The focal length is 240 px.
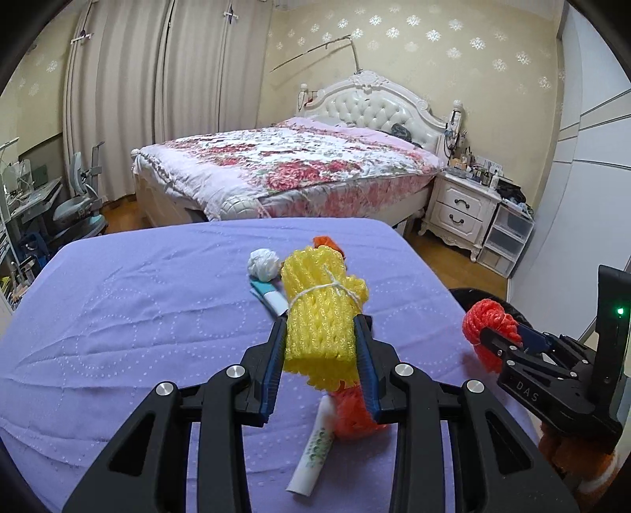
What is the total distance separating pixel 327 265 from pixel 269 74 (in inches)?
137.84

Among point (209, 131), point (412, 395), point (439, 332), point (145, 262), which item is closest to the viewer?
point (412, 395)

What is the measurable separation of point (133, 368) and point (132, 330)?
5.4 cm

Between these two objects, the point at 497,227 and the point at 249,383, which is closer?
the point at 249,383

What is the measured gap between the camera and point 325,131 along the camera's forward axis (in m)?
1.94

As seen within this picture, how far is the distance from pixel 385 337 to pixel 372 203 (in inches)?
34.60

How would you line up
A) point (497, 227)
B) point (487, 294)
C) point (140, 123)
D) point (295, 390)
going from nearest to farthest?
point (295, 390), point (487, 294), point (497, 227), point (140, 123)

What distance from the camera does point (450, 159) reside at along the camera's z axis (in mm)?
1706

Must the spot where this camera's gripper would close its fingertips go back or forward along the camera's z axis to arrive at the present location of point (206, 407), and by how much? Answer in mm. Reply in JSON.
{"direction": "back", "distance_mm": 73}

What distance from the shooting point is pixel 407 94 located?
1.69 m

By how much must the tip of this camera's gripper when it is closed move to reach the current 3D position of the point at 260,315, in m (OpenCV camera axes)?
(-0.065, 0.022, 0.134)

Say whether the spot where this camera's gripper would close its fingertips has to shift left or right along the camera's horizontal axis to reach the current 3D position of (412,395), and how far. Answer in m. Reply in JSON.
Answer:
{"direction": "right", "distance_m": 0.029}

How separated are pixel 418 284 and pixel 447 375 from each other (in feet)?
0.49

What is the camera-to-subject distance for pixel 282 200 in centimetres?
63.7

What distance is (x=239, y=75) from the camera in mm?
2163

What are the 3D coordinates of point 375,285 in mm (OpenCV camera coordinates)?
(78, 28, 326)

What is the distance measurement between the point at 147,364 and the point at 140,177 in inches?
70.89

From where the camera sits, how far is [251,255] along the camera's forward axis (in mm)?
310

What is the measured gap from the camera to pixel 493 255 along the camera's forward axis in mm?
1526

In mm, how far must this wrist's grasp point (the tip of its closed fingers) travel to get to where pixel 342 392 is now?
75

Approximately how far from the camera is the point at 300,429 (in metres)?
0.17

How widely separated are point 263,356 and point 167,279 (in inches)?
10.96

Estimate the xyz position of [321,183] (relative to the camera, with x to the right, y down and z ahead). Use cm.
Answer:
(0.8, -26.3, 74.7)

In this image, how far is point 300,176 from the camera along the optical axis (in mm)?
715

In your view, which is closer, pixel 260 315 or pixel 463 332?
pixel 463 332

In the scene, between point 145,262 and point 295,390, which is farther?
point 145,262

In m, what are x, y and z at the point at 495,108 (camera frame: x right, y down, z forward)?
(1.490, -1.320, 1.288)
